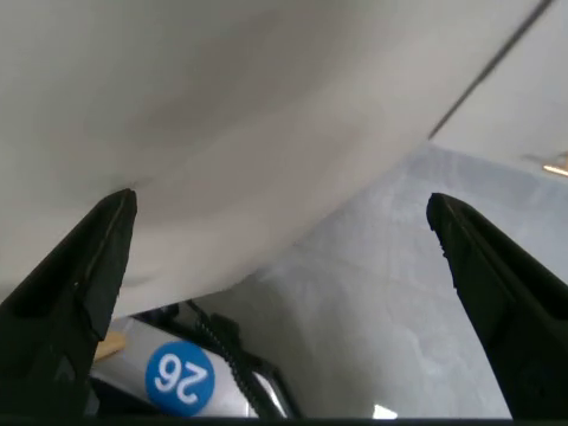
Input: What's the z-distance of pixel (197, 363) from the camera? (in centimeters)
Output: 50.8
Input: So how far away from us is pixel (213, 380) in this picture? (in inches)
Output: 19.8
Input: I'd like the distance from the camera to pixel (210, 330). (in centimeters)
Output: 52.1
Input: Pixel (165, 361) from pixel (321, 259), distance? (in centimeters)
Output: 35.1
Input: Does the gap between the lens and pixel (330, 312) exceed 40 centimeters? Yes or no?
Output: Yes
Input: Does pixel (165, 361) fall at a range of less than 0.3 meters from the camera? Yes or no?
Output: No
